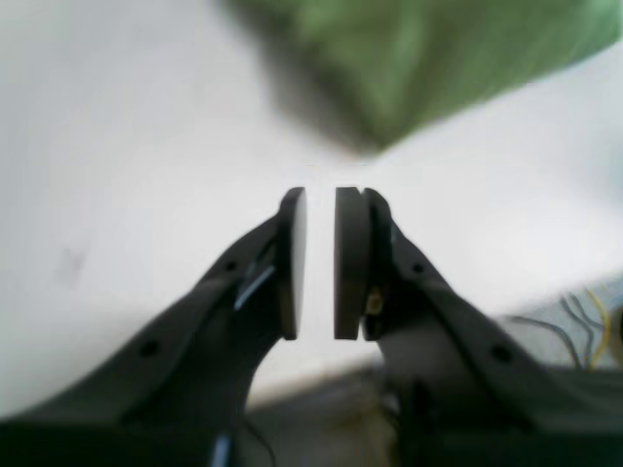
what's the real distance point (235,233) to the shirt located at (423,58) -> 6.9 inches
At what distance from the camera does point (587,58) appear? -> 9.7 inches
Need the farther of point (80,357) and point (588,63) from the camera. -> point (588,63)
the depth at the shirt located at (423,58)? -> 9.5 inches
